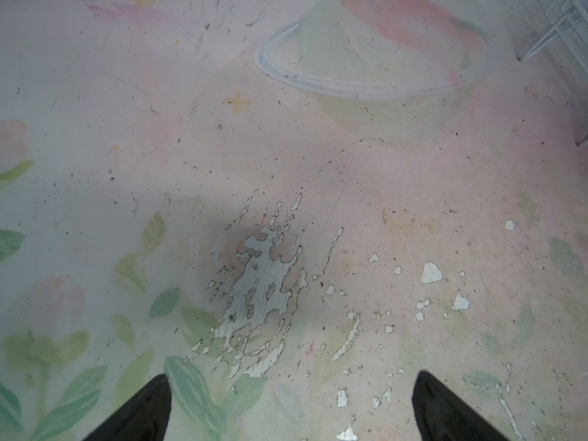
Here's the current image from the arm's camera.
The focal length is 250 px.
What's the depth of pixel [78, 199] in this frame in cm? Answer in JSON. -> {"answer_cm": 19.9}
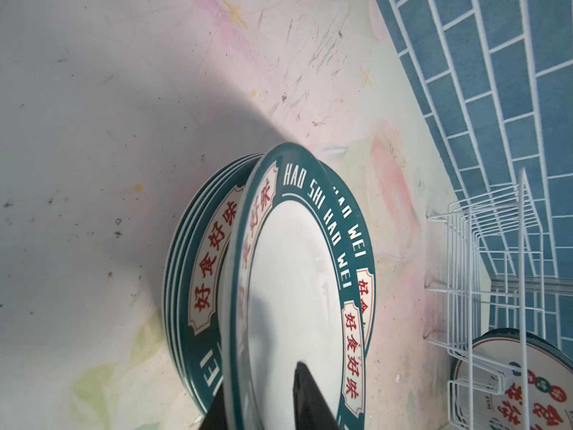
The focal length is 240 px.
What's the depth of pixel [83, 220] in this frame in cm? Answer in JSON. -> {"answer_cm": 11.2}
